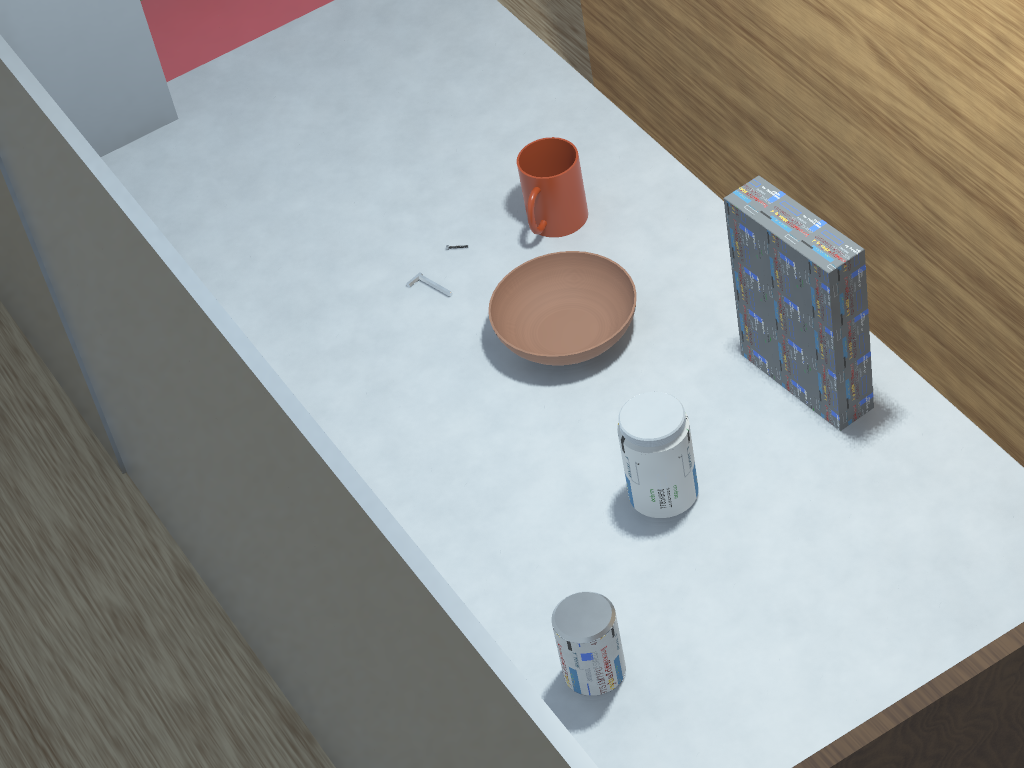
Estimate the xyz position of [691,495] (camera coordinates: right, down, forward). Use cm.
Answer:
(22.1, 13.7, 293.6)

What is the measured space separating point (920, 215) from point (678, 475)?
2.313ft

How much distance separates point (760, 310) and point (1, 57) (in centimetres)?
102.8

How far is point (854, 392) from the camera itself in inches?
117.06

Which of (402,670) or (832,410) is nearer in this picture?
(402,670)

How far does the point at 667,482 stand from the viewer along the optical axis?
2.893 metres

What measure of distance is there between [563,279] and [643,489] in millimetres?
433

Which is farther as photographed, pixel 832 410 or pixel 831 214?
pixel 831 214

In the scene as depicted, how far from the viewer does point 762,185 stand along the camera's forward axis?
2925 mm

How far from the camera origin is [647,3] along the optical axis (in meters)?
3.846

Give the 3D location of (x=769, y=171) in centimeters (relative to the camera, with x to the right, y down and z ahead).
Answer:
(40.5, -33.4, 374.9)

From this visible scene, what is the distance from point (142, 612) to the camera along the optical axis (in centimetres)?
379.4

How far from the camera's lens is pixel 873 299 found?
3.643 m

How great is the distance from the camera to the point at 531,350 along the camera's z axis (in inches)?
124.81

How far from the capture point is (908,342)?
3.609 metres

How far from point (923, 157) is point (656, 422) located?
68.2 cm

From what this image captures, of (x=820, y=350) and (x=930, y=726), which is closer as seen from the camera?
(x=930, y=726)
